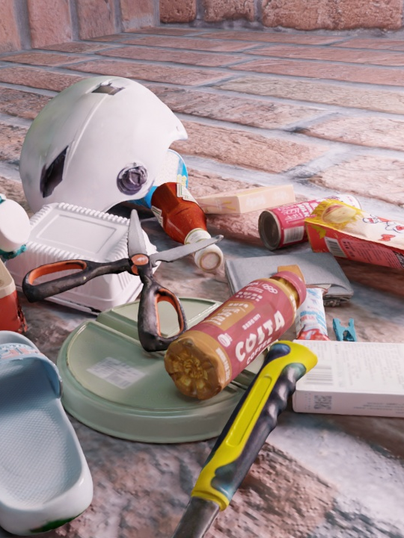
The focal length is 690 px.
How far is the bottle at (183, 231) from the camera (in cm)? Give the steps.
Opposite edges: (157, 187), (219, 268)
Real size ≈ 13.8 cm
Size in the image = sqrt((219 - 157)^2 + (268 - 187)^2) = 102 px
Depth = focal length * real size / size in the image = 690 * 13.8 / 102 = 93.4 cm
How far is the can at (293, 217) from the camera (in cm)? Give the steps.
Opposite edges: (258, 233), (359, 203)
Real size ≈ 14.0 cm
Size in the image = sqrt((359 - 258)^2 + (233 - 203)^2) = 105 px
Depth = focal length * real size / size in the image = 690 * 14.0 / 105 = 92.0 cm
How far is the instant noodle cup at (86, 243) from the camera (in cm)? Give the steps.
Opposite edges: (11, 275), (137, 276)
Real size ≈ 15.1 cm
Size in the image = sqrt((137 - 11)^2 + (276 - 275)^2) = 126 px
Depth = focal length * real size / size in the image = 690 * 15.1 / 126 = 82.7 cm
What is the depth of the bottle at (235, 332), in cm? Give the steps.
Opposite edges: (176, 385), (301, 271)
Real size ≈ 15.4 cm
Size in the image = sqrt((301 - 176)^2 + (385 - 271)^2) = 169 px
Depth = focal length * real size / size in the image = 690 * 15.4 / 169 = 62.9 cm
